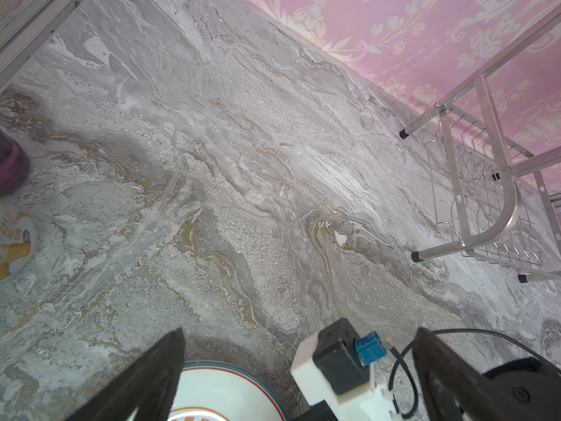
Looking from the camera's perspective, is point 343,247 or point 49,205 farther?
point 343,247

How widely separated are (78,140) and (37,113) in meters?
0.040

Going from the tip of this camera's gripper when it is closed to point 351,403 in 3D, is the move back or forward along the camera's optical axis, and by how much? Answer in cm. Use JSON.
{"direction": "forward", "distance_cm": 5.4}

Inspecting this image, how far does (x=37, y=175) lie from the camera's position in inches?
8.96

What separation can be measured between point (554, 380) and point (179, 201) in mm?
304

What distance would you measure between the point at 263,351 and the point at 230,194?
164 millimetres

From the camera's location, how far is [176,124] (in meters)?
0.288

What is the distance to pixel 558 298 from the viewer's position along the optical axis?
496 millimetres

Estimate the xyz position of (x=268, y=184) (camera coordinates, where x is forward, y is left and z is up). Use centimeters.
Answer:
(30.9, 1.5, 3.2)

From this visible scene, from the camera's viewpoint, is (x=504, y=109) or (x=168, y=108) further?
(x=504, y=109)

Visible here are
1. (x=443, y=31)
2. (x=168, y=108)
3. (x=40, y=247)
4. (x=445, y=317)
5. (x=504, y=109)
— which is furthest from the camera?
(x=504, y=109)

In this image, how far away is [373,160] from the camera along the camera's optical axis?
399 millimetres

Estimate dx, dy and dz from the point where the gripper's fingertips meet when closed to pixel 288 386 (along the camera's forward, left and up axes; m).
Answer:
(0.154, -0.002, -0.122)

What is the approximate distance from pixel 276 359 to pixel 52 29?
0.406m

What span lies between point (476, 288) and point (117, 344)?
0.526 m

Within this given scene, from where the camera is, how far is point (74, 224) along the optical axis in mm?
227

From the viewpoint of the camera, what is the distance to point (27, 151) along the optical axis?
0.230 m

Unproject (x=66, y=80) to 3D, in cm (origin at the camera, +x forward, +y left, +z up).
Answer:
(26.0, 22.0, 12.6)

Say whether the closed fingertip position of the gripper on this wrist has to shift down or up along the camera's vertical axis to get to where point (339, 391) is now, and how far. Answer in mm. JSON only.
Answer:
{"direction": "down", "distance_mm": 60}

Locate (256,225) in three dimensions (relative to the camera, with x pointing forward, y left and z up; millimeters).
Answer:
(288, 28, -16)

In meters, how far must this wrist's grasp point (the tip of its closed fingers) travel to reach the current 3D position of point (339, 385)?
0.087

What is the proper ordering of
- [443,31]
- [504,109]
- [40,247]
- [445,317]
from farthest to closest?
[504,109], [443,31], [445,317], [40,247]

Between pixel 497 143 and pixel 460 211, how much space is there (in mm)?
93

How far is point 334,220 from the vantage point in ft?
1.087

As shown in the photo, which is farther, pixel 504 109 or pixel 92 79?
pixel 504 109

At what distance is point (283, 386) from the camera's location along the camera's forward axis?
248mm

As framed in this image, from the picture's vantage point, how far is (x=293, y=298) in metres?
0.278
